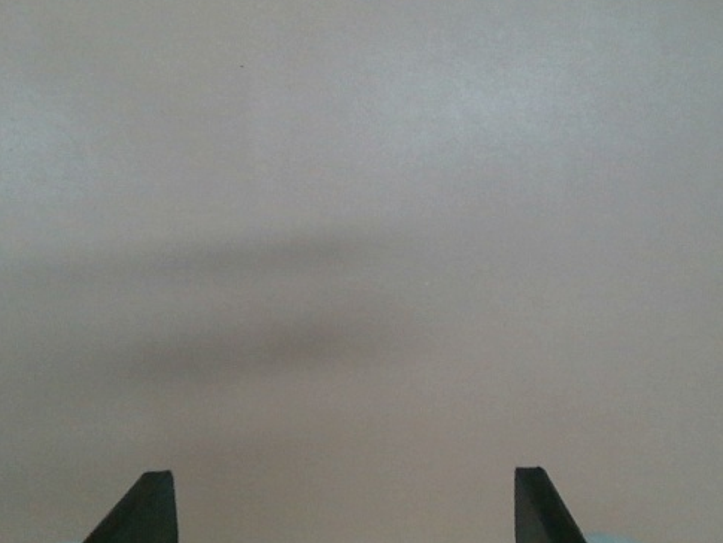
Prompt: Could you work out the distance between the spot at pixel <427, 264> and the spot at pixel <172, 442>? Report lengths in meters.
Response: 0.343

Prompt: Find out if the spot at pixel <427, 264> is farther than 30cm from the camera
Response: yes

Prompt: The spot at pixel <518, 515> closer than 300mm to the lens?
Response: yes

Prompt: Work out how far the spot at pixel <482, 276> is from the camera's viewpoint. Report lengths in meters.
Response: 0.593

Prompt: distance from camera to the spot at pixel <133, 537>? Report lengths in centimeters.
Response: 12.8

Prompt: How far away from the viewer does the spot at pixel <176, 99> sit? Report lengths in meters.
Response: 0.576

